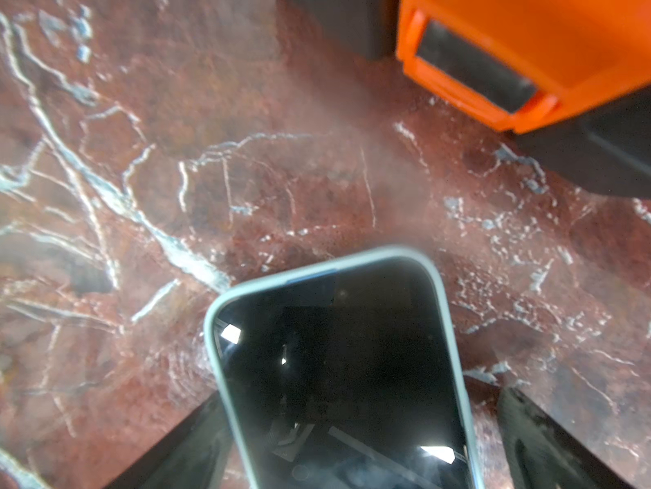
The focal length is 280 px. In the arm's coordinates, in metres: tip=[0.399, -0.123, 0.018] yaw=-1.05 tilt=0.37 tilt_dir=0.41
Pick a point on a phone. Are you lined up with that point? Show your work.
Phone: at (331, 343)
Going straight down, the gripper lands at: (365, 399)
Error right in the picture ~ -0.011 m
Error up in the picture ~ 0.020 m
Picture right, in the arm's axes = (cos(yaw), sin(yaw)) = (cos(-1.05), sin(-1.05)) = (0.498, -0.867)
Picture up, in the arm's axes = (-sin(yaw), cos(yaw)) = (0.867, 0.498)
Move = error right * picture right + error up * picture up = -0.011 * (0.498, -0.867) + 0.020 * (0.867, 0.498) = (0.012, 0.019) m
Target = tip + move = (0.399, -0.123) + (0.012, 0.019) = (0.411, -0.104) m
Length of the move = sqrt(0.012**2 + 0.019**2) = 0.022 m
Lined up (within 0.02 m)? 0.022 >= 0.02, so no
